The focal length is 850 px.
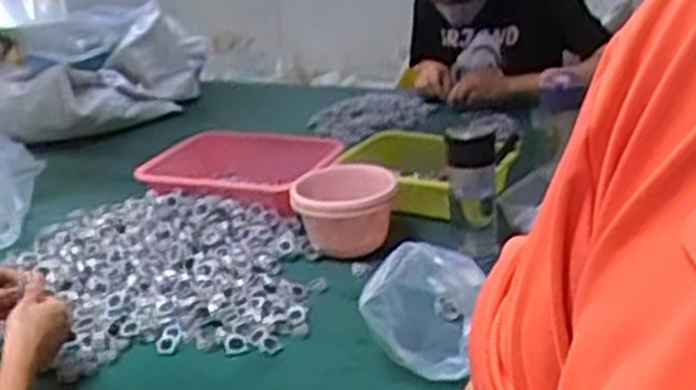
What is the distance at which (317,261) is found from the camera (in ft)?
3.570

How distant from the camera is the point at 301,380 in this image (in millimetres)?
894

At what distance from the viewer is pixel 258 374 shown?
915 mm

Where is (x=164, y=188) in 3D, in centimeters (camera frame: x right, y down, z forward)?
(-25.5, -0.9, 118.9)

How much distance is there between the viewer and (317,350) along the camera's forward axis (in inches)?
37.21

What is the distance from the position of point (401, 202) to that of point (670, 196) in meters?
0.884

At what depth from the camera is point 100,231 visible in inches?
45.47

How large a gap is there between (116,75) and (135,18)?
0.477 feet

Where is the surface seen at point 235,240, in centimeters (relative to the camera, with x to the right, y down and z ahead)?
(-14.7, 6.0, 111.6)

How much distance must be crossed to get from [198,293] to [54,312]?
7.49 inches

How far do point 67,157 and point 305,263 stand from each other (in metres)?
0.539

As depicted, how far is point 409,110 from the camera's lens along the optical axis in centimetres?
143.6

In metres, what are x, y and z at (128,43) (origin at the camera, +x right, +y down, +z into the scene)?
(-0.337, -0.232, 1.309)

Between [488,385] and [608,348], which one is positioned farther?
[488,385]

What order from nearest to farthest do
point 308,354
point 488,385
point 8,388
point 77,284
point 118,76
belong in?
point 488,385, point 8,388, point 308,354, point 77,284, point 118,76

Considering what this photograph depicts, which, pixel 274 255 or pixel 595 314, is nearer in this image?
pixel 595 314

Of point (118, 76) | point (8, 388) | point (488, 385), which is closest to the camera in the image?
point (488, 385)

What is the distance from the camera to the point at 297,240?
1118mm

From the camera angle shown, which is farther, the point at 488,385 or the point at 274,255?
the point at 274,255

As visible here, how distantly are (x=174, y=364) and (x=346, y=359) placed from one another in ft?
0.630

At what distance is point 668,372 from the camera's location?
199 mm

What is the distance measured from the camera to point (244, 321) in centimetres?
97.6

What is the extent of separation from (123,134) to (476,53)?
62.8cm
